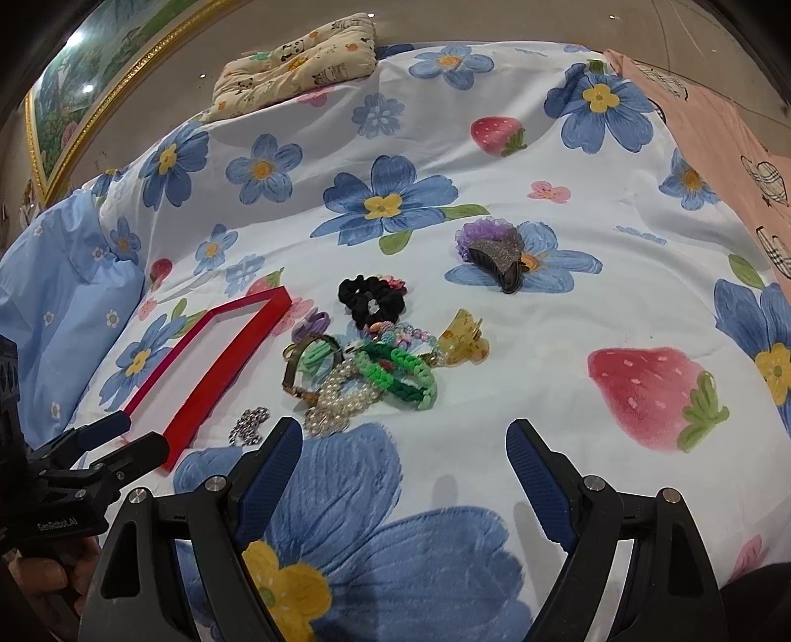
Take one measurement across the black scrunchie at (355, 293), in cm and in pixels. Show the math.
Real size ~ 6.5 cm
Opposite edges: (345, 305), (402, 293)
Size in the image = sqrt((402 - 345)**2 + (305 - 293)**2) = 58 px
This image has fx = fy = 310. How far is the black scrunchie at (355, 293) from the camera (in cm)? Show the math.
Distance = focal length * real size / size in the image = 310 * 6.5 / 58 = 34.7 cm
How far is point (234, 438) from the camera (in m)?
0.24
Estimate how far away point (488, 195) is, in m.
0.49
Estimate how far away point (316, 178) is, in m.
0.57
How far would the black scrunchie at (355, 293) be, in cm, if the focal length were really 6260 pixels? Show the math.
Distance = focal length * real size / size in the image = 6260 * 6.5 / 58 = 701.6 cm
